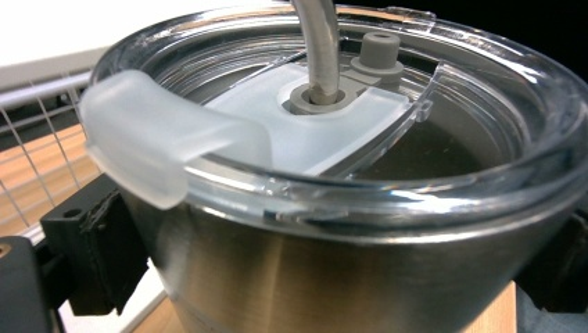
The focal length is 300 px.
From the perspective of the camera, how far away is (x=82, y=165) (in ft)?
1.27

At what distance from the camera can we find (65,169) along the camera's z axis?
37.8 centimetres

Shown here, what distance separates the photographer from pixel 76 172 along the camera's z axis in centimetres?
37.6

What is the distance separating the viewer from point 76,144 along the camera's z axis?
16.57 inches

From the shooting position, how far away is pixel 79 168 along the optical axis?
1.254ft

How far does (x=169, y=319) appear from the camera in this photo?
242mm

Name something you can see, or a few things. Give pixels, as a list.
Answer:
- tumbler (333, 229)
- clear lid (347, 110)

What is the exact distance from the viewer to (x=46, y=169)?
14.77 inches
